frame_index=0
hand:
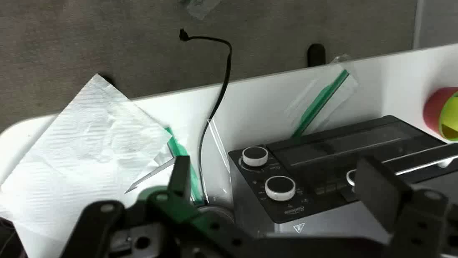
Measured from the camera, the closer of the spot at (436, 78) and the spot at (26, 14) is the spot at (436, 78).
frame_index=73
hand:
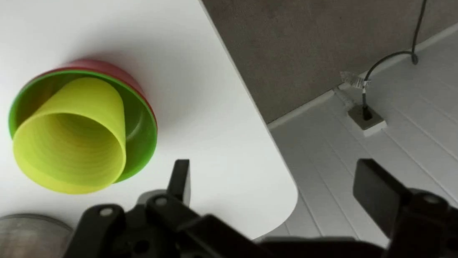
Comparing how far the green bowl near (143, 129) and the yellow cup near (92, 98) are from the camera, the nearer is the yellow cup.
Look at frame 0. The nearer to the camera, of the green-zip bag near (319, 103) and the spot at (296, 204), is the spot at (296, 204).
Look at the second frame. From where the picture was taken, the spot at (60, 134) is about 26.6 cm away.
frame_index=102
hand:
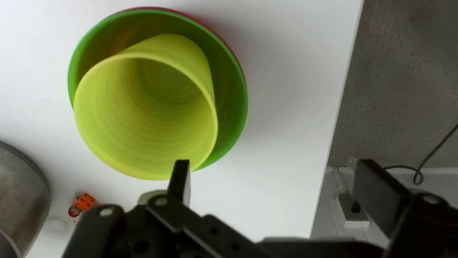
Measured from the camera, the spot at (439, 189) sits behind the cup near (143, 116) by 97.9 cm.
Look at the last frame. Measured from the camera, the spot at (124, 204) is 34.3 cm away.
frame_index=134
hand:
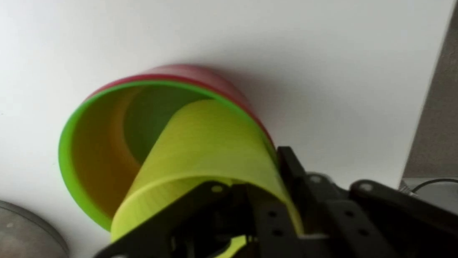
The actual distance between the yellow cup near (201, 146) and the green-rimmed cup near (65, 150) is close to 8.0 cm.
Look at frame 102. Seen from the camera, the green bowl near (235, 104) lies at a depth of 21.9 cm.
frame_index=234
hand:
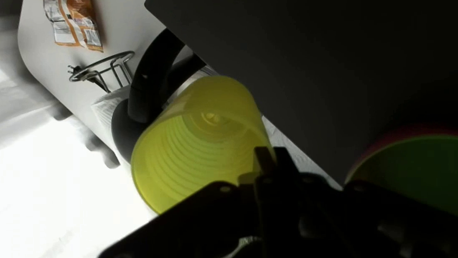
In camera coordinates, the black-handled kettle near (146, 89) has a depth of 38.2 cm.
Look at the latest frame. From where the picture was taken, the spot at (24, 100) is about 74.5 cm away.
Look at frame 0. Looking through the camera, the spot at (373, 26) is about 154.3 cm away.
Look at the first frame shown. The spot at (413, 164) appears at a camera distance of 45.0 cm.
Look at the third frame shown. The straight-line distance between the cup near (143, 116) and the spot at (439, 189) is 132.7 cm.
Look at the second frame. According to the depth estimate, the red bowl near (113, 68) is 27.2 cm from the camera.
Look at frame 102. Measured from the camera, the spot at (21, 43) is 24.3 cm away.
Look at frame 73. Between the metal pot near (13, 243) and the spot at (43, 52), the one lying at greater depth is the metal pot near (13, 243).
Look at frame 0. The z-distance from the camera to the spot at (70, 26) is 109.0 cm.
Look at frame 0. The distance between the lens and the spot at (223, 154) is 57.1 cm.
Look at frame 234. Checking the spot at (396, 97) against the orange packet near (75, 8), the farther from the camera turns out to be the orange packet near (75, 8).
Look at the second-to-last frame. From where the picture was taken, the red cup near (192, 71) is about 17.1 cm away.
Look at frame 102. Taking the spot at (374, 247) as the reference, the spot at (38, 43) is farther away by 14.9 cm.
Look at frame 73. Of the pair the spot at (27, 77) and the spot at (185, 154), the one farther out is the spot at (185, 154).
